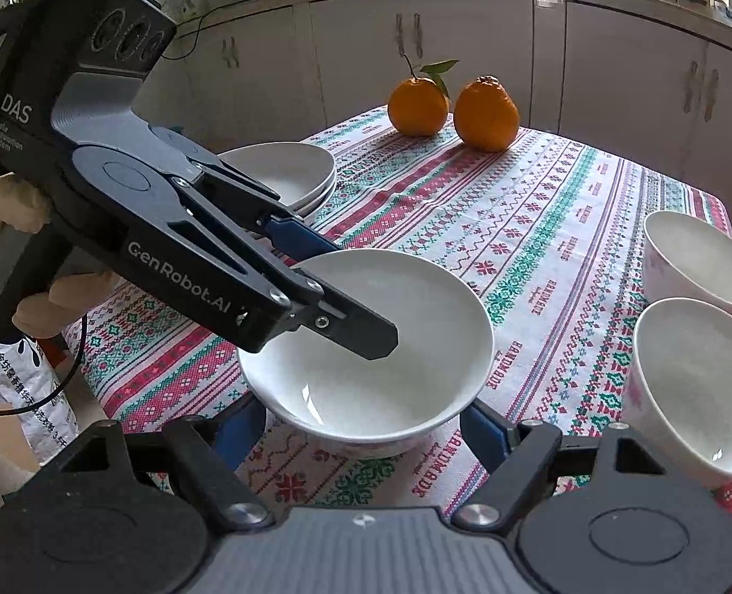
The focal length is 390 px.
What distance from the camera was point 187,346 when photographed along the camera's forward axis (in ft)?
0.802

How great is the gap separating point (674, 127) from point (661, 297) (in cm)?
88.9

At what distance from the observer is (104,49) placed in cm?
9.6

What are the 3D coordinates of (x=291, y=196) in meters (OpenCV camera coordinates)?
(-0.073, -0.099, 0.373)

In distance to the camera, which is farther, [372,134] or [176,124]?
[176,124]

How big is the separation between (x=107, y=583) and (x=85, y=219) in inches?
3.66

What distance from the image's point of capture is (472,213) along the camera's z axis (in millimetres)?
336

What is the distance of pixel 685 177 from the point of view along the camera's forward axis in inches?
29.63

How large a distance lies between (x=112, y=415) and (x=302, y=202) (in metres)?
0.197

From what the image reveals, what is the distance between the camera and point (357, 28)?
1.046m

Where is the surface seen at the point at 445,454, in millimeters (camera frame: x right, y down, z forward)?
(39, 76, 177)

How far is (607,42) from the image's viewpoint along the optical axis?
68.3 cm

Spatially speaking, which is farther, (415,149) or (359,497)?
(415,149)

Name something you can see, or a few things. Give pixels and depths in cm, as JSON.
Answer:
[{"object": "bowl", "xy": [408, 369], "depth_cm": 17.2}]

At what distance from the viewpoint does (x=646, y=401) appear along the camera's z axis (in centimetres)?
13.0

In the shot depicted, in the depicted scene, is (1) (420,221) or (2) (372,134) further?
(2) (372,134)

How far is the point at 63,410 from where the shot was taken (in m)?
0.709

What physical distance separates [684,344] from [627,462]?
0.156 meters
